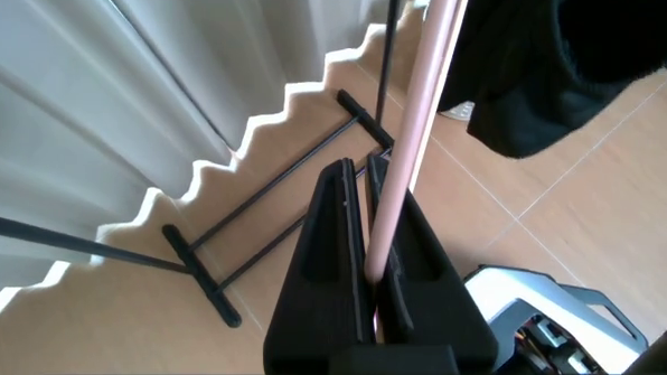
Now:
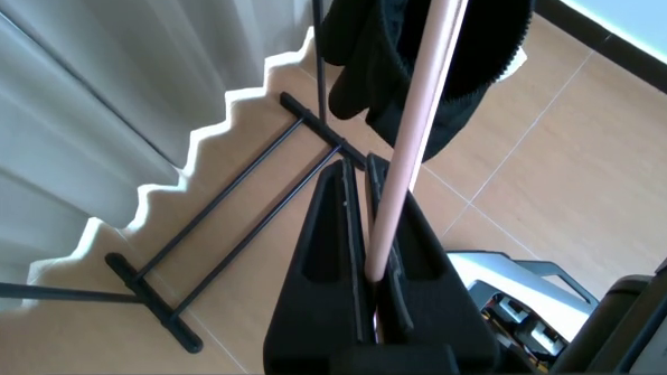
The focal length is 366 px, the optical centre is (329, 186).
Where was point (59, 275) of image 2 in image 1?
[121, 240]
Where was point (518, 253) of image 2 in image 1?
[564, 277]
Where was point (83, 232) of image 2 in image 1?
[143, 200]
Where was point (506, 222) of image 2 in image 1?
[553, 243]
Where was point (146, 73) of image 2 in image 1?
[219, 61]
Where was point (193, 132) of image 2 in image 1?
[250, 118]
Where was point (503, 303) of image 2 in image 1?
[541, 325]
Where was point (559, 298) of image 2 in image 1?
[602, 328]
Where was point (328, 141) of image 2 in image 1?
[380, 142]
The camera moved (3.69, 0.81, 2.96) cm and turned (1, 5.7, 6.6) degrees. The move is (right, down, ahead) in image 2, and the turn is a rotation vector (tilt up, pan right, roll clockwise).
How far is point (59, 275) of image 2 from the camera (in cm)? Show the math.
In image 1: (121, 240)
Lens distortion: small
With the camera's turn undone = (121, 240) rotated by (-1, -5.7, -6.6) degrees = (78, 278)
Disparity in x = 78 - 59 = 19 px
Pixels from centre = 78 - 329 = -251 px
Depth = (focal length · move right - pixels from centre · move ahead) / disparity = (366 · 3.69 - (-251) · 2.96) / 19 = (1350.54 - (-742.96)) / 19 = 2093.5 / 19 = 110.2 cm
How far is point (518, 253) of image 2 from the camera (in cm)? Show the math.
In image 1: (564, 277)
Lens distortion: small
With the camera's turn undone = (564, 277) rotated by (-1, -5.7, -6.6) degrees = (525, 254)
Disparity in x = 525 - 518 = 7 px, too small to triangulate
Estimated depth ≈ 111.4 cm
